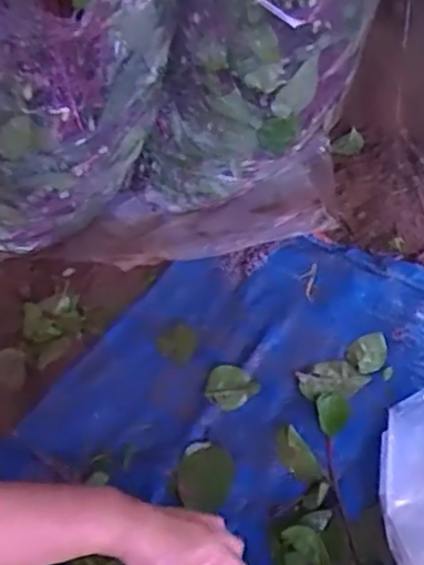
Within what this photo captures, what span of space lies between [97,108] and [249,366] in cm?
34.8

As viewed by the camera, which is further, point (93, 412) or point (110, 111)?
point (93, 412)

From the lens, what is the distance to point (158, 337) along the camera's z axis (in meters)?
0.885

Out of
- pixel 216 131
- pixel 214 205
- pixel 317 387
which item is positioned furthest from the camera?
pixel 214 205

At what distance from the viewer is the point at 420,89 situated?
3.551ft

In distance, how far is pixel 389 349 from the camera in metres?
0.825

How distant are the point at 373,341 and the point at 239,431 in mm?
189

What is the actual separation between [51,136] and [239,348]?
0.335 m

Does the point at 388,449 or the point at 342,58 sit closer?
the point at 388,449

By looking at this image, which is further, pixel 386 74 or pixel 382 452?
pixel 386 74

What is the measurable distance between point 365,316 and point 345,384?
9.8cm

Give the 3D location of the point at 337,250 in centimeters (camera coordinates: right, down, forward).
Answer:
(16.9, -4.3, 93.6)

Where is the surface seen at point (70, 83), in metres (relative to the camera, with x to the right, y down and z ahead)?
(-0.120, -0.170, 0.602)

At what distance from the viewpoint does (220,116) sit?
85.4cm

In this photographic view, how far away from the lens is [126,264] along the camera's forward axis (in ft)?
3.126

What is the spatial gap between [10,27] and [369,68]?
1.977 ft

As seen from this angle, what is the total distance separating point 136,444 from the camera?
823mm

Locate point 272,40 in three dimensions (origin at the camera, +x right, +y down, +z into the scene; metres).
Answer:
(0.064, -0.258, 0.728)

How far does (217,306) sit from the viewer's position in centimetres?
89.8

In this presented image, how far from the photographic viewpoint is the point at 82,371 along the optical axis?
2.836 ft

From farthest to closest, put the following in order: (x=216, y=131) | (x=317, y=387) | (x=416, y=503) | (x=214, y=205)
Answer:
(x=214, y=205), (x=216, y=131), (x=317, y=387), (x=416, y=503)

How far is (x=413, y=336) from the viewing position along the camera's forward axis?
2.763ft

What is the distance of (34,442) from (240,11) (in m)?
0.530
